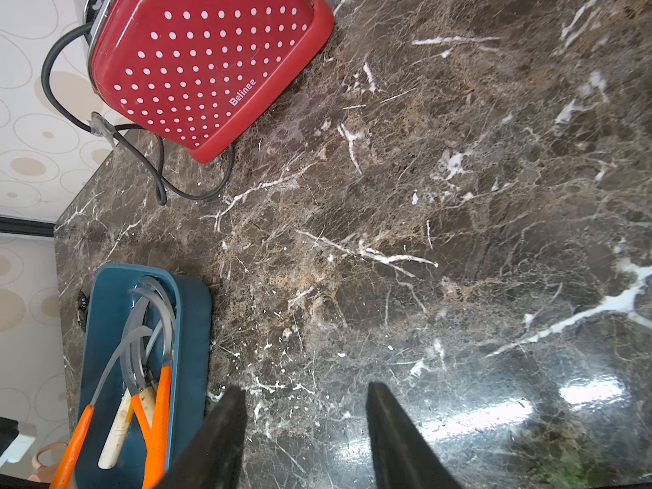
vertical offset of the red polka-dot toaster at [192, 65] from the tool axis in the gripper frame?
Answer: up 0.117 m
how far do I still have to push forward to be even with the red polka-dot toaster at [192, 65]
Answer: about 0.293 m
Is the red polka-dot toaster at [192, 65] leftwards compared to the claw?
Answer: yes
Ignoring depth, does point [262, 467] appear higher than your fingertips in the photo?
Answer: no
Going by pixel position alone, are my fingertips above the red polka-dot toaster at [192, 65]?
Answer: no
